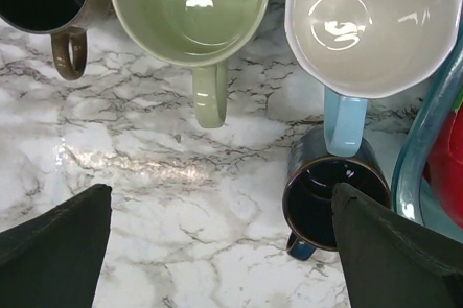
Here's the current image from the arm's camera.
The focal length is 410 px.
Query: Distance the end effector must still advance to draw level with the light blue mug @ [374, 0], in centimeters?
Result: Roughly 15.8cm
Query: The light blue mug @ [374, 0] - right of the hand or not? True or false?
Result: True
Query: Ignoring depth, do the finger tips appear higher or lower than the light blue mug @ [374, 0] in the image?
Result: Lower
